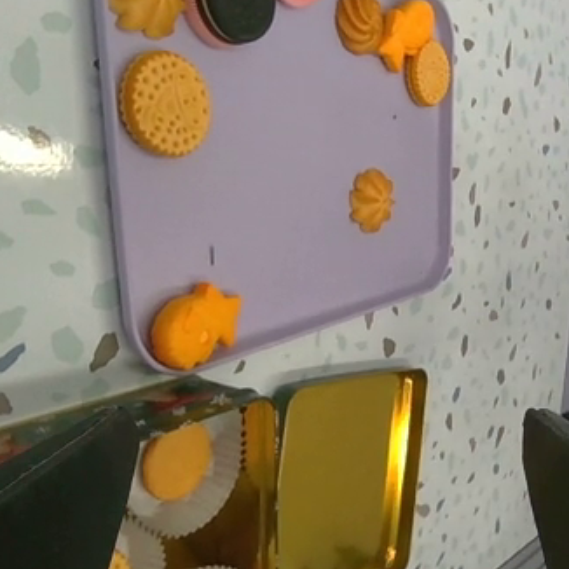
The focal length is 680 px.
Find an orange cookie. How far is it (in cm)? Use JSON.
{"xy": [164, 96], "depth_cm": 31.5}
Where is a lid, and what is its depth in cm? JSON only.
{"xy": [349, 445], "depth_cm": 49.9}
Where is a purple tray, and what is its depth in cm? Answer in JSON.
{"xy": [245, 215], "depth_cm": 38.2}
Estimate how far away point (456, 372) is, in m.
0.624
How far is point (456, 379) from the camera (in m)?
0.625
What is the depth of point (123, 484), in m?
0.138
